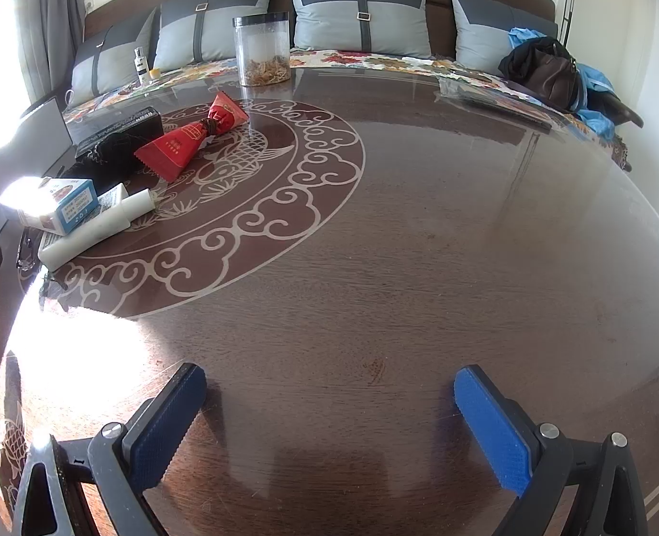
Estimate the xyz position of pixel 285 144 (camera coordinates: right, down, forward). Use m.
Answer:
(-0.037, -0.106, 0.235)

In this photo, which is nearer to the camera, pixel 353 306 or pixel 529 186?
pixel 353 306

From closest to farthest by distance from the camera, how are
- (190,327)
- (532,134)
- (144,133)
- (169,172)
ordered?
(190,327) < (169,172) < (144,133) < (532,134)

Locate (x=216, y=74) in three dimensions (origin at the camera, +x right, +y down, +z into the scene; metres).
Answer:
(-0.357, -0.621, 0.738)

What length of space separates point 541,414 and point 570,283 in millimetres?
94

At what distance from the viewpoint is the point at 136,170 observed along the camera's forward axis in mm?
223

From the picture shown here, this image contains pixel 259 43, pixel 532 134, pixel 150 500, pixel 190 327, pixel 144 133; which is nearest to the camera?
pixel 150 500

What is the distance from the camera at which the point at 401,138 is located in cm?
24.6

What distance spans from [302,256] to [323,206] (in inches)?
1.66

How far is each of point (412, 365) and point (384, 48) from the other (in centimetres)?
122.0

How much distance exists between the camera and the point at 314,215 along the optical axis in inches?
6.88

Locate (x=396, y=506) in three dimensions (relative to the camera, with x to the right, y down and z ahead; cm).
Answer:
(2.5, 8.6, 7.9)

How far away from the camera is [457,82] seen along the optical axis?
1.256 feet

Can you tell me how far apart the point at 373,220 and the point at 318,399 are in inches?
4.21

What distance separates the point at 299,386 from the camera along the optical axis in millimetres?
111

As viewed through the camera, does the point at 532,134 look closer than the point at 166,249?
No

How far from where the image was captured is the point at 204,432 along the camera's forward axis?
0.096 metres

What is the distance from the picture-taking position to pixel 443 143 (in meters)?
0.246

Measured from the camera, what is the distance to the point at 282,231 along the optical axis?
16.6 centimetres

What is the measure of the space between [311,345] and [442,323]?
6.1 centimetres

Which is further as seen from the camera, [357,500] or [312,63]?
[312,63]

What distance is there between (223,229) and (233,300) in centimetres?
5.3

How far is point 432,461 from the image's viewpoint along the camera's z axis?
9.0 centimetres
